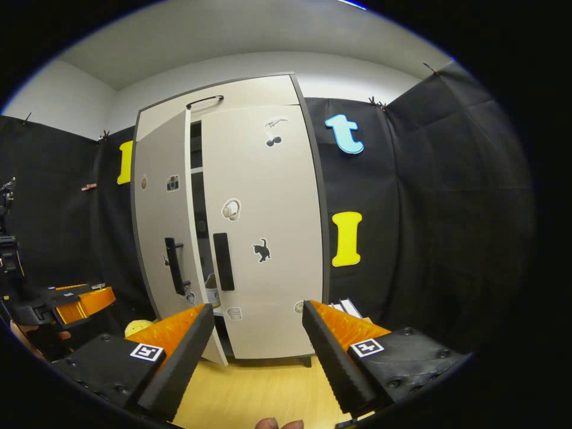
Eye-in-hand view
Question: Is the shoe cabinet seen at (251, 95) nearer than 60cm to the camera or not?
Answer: yep

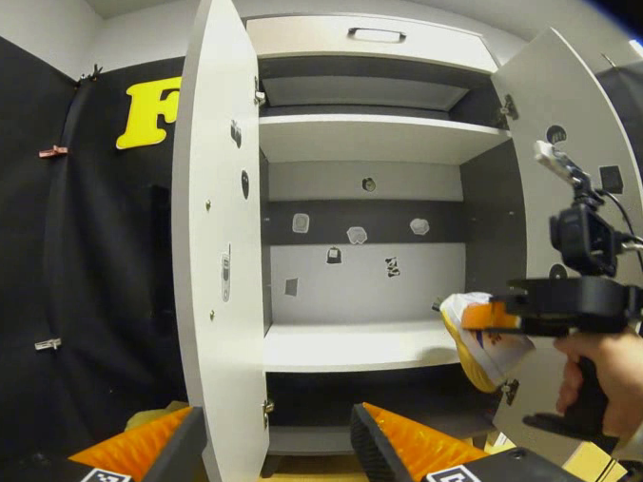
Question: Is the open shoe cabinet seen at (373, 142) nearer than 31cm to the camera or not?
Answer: nope

